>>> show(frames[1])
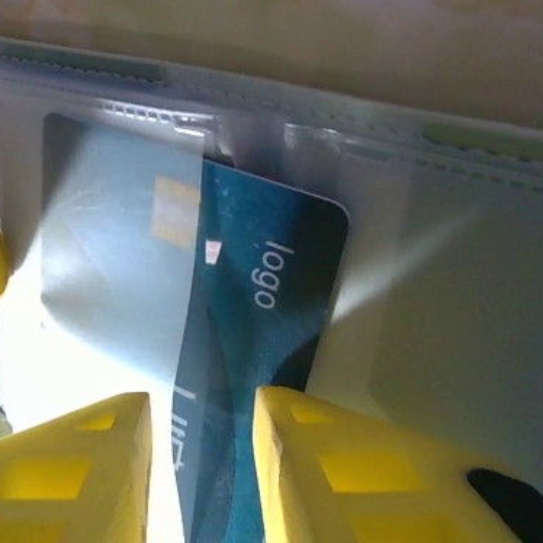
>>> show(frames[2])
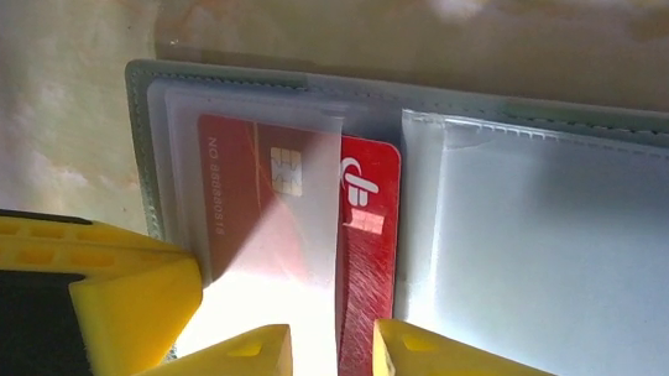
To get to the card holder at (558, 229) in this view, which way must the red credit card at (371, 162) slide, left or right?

Right.

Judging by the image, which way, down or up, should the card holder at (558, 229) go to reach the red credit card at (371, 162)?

Up.

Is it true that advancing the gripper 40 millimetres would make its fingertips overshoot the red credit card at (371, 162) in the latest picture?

Yes.

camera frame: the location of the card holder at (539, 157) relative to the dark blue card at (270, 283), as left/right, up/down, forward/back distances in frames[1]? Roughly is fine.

Right 29 millimetres; up 18 millimetres; back 20 millimetres.

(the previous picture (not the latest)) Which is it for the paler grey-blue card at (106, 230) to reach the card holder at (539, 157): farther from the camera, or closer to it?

Closer.

